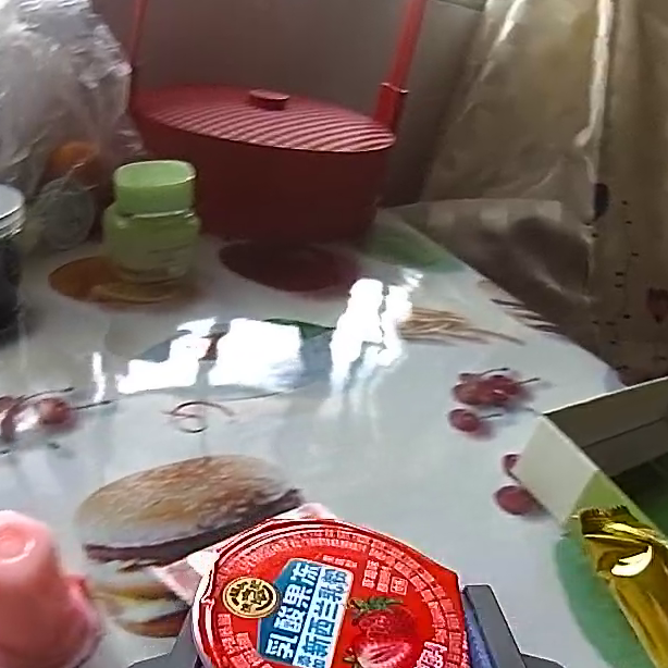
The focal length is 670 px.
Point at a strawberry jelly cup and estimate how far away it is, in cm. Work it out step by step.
Location: (328, 629)
Opposite edges: (195, 636), (465, 636)
Size in pixels = 465 - 195 = 270 px
Real size: about 4.3 cm
Distance = focal length * real size / size in pixels = 670 * 4.3 / 270 = 10.7 cm
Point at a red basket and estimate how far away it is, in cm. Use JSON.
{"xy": [291, 168], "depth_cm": 43.5}
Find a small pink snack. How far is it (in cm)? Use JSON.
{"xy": [31, 625], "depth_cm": 17.9}
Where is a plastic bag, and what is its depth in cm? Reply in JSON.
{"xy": [19, 79], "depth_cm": 34.0}
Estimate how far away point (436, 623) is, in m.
0.106
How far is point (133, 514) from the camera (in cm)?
24.8
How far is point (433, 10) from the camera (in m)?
0.689
